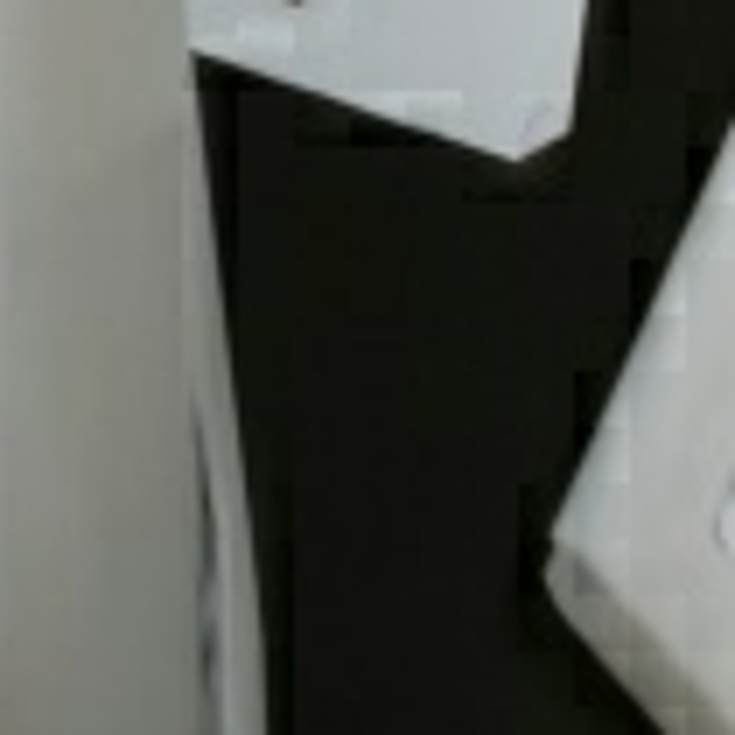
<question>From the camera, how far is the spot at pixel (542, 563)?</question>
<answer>0.165 m</answer>
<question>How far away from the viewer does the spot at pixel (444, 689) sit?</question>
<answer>0.158 m</answer>
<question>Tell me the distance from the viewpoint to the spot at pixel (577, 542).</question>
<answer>0.154 m</answer>
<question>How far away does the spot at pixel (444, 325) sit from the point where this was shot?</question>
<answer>0.179 m</answer>
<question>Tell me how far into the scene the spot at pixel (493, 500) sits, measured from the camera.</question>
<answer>0.168 m</answer>
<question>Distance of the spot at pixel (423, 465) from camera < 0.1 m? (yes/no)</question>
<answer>No</answer>
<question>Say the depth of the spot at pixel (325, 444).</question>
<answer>0.172 m</answer>
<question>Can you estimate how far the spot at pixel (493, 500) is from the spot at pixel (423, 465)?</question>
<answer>0.011 m</answer>
